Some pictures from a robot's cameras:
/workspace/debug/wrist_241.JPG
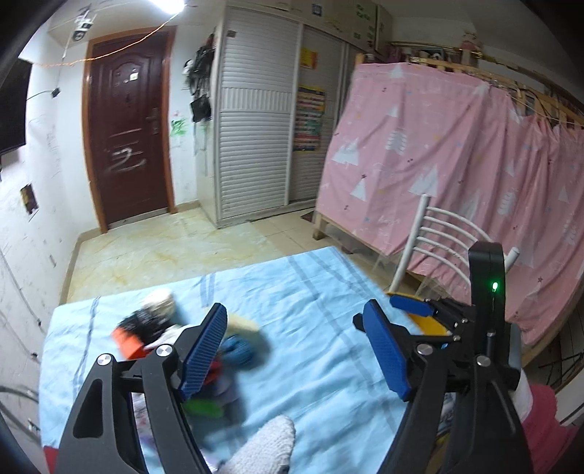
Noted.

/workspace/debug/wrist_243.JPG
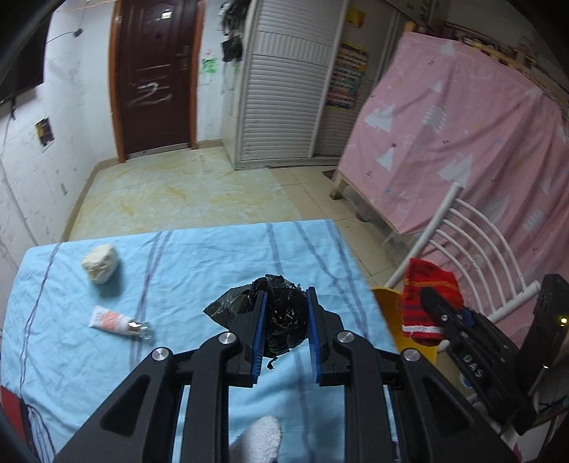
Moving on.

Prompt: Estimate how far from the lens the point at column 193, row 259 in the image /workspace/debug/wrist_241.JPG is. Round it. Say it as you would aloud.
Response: Sixty-two inches

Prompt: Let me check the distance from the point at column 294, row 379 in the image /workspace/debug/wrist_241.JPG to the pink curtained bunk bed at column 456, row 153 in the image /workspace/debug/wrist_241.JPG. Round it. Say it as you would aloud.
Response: Fifty-three inches

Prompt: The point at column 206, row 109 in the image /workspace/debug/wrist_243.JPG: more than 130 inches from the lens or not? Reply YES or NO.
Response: NO

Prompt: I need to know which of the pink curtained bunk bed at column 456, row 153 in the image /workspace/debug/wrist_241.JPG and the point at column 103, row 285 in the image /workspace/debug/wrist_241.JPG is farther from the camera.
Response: The point at column 103, row 285 in the image /workspace/debug/wrist_241.JPG

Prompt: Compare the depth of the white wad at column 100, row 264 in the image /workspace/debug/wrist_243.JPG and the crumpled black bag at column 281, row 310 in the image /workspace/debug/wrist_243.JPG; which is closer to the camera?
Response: The crumpled black bag

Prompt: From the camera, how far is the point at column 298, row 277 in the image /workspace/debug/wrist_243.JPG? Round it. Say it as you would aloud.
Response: Ten inches

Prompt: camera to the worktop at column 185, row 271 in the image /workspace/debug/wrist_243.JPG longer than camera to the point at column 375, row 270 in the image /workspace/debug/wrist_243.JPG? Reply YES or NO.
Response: NO

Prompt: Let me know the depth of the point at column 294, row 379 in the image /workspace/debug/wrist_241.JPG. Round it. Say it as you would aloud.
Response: Nine inches

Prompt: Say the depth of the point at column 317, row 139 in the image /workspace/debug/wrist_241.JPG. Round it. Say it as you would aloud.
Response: Eighty-five inches

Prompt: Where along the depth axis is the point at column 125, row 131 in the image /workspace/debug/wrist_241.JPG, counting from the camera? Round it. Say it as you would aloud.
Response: Fifty-eight inches

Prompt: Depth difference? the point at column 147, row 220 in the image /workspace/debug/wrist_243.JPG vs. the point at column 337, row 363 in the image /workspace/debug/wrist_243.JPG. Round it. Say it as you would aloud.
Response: Forty-eight inches

